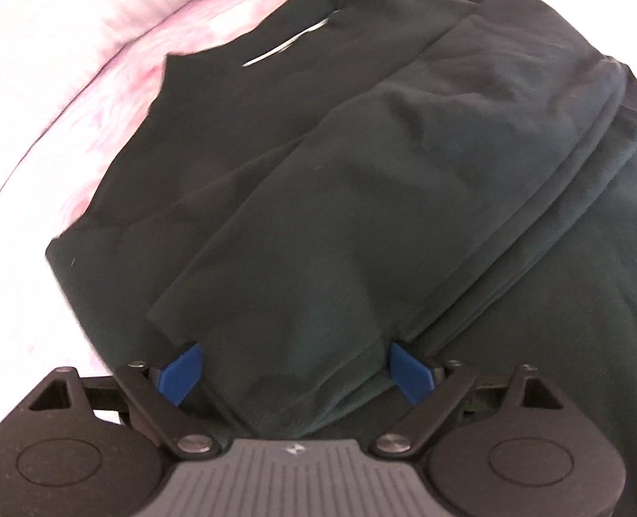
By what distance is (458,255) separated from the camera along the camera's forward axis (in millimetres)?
137

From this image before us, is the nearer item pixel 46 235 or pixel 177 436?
pixel 177 436

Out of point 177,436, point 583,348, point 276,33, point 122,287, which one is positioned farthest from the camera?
point 276,33

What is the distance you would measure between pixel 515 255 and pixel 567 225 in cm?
4.1

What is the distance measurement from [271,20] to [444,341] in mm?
277

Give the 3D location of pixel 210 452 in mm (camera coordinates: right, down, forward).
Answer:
(-21, 39, 57)

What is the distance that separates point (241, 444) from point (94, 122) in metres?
0.333

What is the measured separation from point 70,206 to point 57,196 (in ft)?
0.105

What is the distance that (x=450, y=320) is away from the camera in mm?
138

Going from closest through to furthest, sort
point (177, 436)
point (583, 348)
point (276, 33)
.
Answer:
point (177, 436), point (583, 348), point (276, 33)

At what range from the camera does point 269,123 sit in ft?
0.650

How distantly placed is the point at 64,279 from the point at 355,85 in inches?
8.93

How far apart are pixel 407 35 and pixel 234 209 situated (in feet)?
0.594

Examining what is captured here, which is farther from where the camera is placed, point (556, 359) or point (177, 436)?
point (556, 359)

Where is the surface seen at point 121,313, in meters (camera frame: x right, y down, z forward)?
(-0.111, 0.030, 0.166)

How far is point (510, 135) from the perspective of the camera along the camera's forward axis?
0.472 feet

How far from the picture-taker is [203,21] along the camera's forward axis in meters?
0.280

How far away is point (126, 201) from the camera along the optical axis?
0.201 meters

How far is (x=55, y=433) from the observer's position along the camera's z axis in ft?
0.164

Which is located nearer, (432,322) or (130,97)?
(432,322)

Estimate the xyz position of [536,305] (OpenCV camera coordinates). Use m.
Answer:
(0.103, 0.020, 0.135)

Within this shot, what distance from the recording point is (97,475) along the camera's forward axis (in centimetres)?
4.3

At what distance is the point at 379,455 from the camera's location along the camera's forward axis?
59 millimetres
